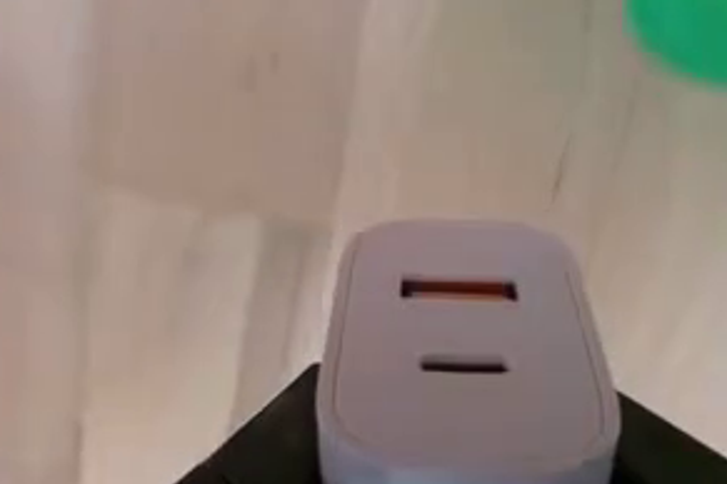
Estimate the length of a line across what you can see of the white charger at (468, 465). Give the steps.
Real span ≈ 2.5 cm
Edges: (321, 465), (610, 465)
Span in the image = 610 − 321 = 289 px
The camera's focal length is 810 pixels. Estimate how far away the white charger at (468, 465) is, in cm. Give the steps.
Distance from the camera = focal length × real span / span in the image = 810 × 2.5 / 289 = 7.0 cm
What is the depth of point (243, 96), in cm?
13.9
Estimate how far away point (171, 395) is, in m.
0.156
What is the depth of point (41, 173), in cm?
14.7
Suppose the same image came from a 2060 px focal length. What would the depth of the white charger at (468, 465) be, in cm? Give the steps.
Distance from the camera = focal length × real span / span in the image = 2060 × 2.5 / 289 = 17.8 cm
